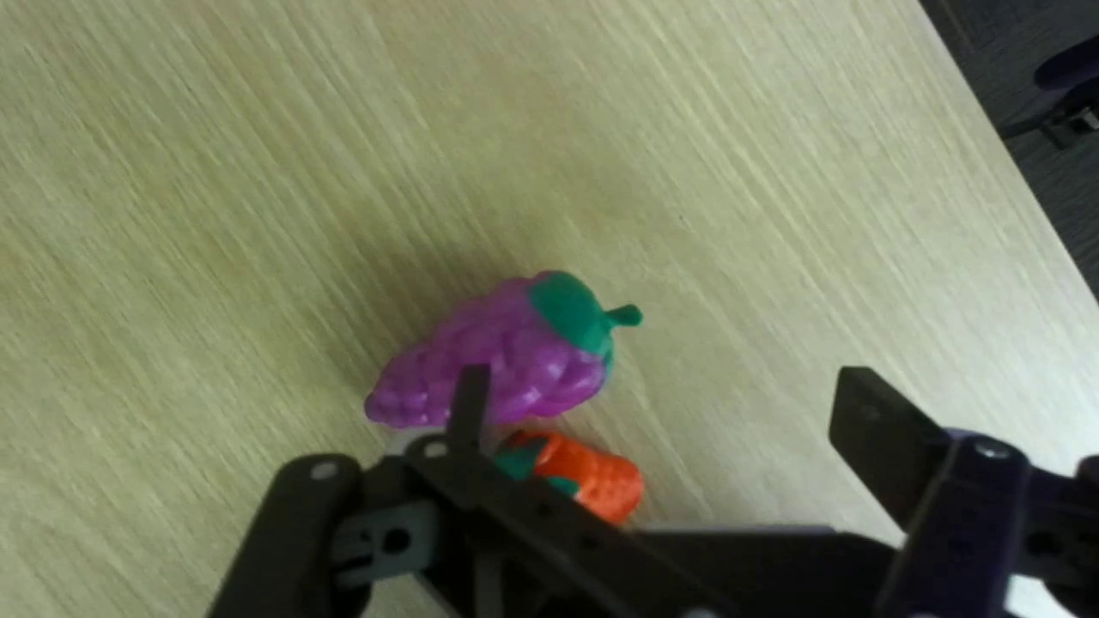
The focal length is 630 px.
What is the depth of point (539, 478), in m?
0.10
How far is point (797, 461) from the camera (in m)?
0.22
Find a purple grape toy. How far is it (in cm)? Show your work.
Pixel: (532, 329)
Opposite edges: (492, 293), (511, 421)
Size in the image = sqrt((511 - 492)**2 + (421 - 293)**2) = 129 px
Real size ~ 3.5 cm
Depth = focal length * real size / size in the image = 630 * 3.5 / 129 = 17.1 cm
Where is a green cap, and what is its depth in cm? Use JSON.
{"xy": [562, 299], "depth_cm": 16.9}
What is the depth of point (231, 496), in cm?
20.3
